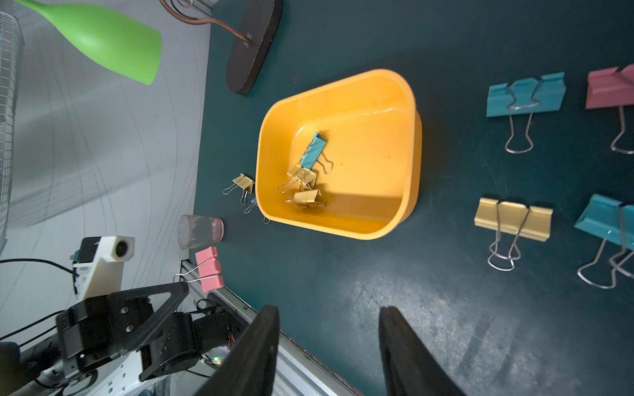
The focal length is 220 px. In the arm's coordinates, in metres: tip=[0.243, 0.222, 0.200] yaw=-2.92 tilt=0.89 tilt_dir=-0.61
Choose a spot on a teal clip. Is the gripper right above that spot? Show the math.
Teal clip: at (313, 150)
Where the gripper would land: (435, 266)
Gap right in the image ≈ -0.159 m
Gap up in the image ≈ 0.148 m
Image right, in the arm's axes = (cos(yaw), sin(yaw)) = (cos(-2.92), sin(-2.92)) = (-0.976, -0.220)
Image up, in the arm's axes = (-sin(yaw), cos(yaw)) = (0.220, -0.976)
Move = gap right * image right + gap up * image up = -0.159 * (-0.976, -0.220) + 0.148 * (0.220, -0.976) = (0.188, -0.109) m
Target = tip + move = (0.243, 0.222) + (0.188, -0.109) = (0.431, 0.113) m
Distance to move = sqrt(0.188^2 + (-0.109)^2) = 0.217 m
Lined up (within 0.02 m)? 0.217 >= 0.02, so no
